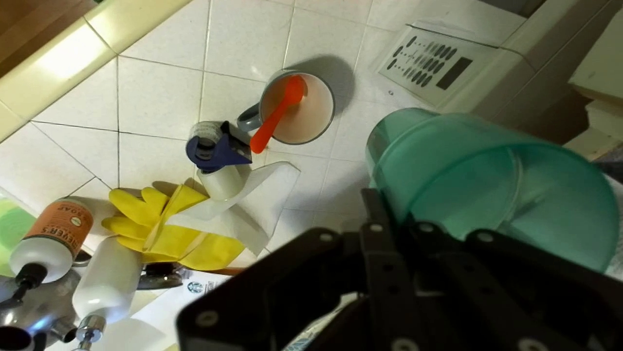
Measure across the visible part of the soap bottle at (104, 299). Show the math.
Actual size ≈ 7.6 cm
Edges: (78, 285), (128, 311)
Size in the image = √((128 − 78)² + (311 − 285)²) = 56 px
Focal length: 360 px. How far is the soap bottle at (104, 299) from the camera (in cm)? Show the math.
Distance from the camera = focal length × actual size / size in the image = 360 × 7.6 / 56 = 48.9 cm
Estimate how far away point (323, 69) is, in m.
0.538
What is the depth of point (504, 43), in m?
0.329
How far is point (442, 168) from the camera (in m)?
0.132
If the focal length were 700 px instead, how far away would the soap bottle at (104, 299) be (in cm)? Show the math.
Distance from the camera = focal length × actual size / size in the image = 700 × 7.6 / 56 = 95.0 cm
